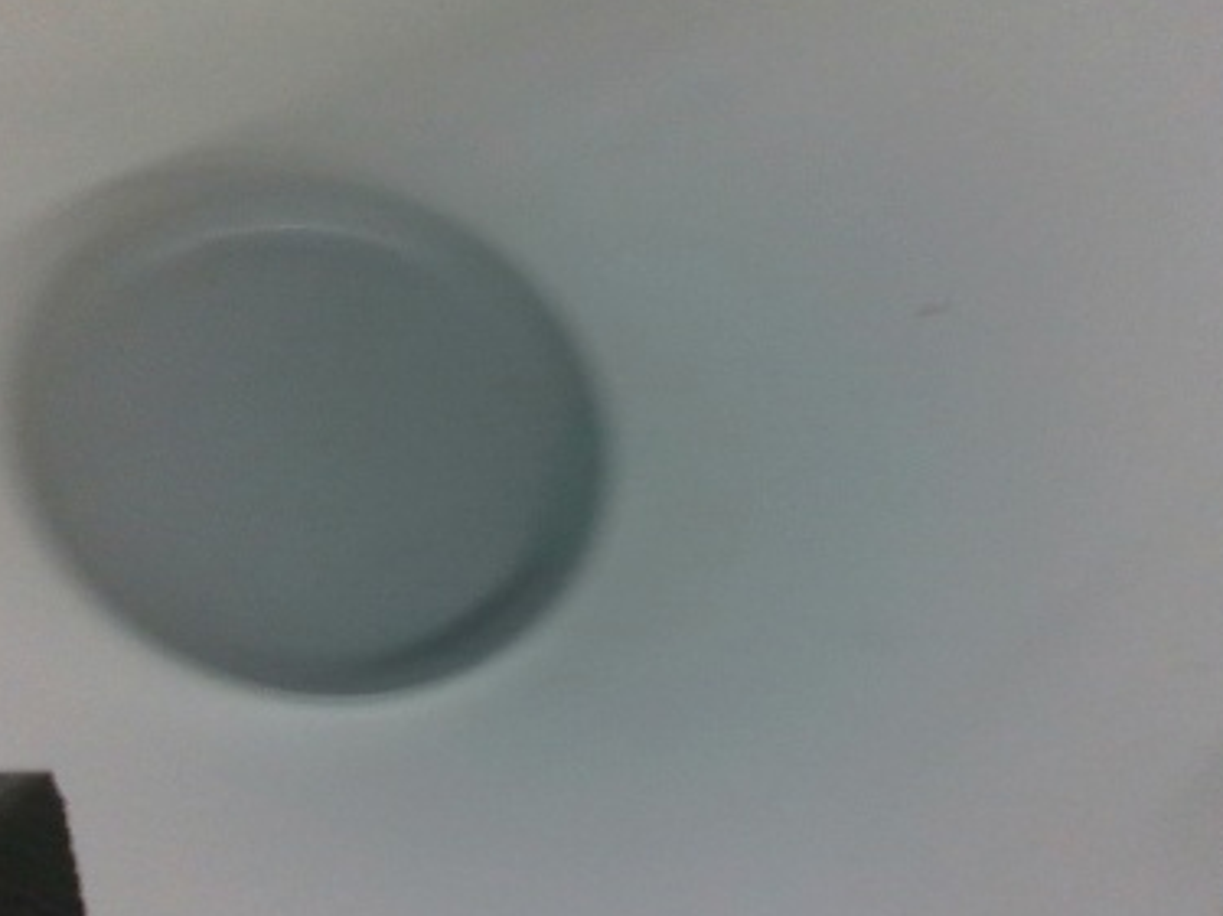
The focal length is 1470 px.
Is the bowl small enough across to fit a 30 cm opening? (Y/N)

Y

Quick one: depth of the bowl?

48.5 cm

